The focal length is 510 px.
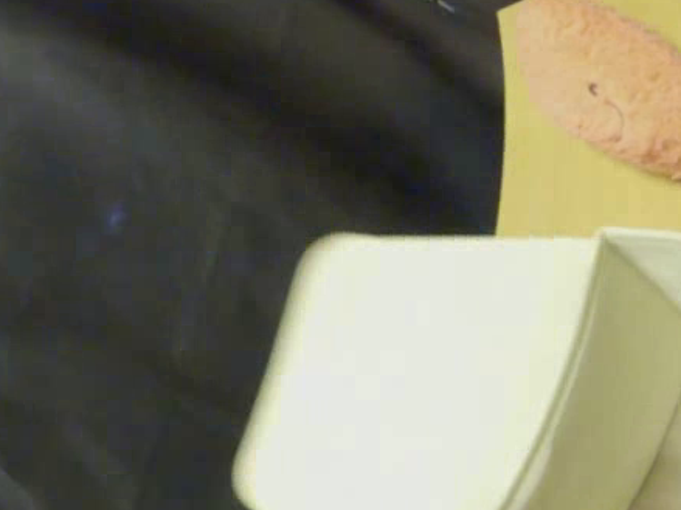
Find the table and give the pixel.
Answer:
(591,200)

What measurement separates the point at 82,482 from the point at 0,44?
0.572 m

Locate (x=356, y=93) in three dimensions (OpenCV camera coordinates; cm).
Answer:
(3.2, -22.5, 60.0)

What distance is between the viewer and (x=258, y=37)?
1.789 feet

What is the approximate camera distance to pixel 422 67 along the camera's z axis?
25.38 inches

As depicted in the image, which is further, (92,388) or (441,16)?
(441,16)

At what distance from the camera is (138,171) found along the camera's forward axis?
48.4cm

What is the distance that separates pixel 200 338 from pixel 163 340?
0.040 metres

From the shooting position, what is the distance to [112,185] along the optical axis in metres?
0.472

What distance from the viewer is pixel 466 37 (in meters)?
0.677

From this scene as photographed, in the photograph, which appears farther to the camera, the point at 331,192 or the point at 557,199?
the point at 331,192

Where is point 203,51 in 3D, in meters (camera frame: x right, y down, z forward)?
(-0.129, -0.267, 0.519)

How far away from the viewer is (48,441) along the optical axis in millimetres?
427

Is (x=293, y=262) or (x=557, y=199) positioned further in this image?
(x=293, y=262)

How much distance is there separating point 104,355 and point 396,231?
0.373 metres

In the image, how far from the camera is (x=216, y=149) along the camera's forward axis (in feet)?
1.707

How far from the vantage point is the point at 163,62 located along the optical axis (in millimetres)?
499

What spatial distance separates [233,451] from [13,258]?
1.126ft
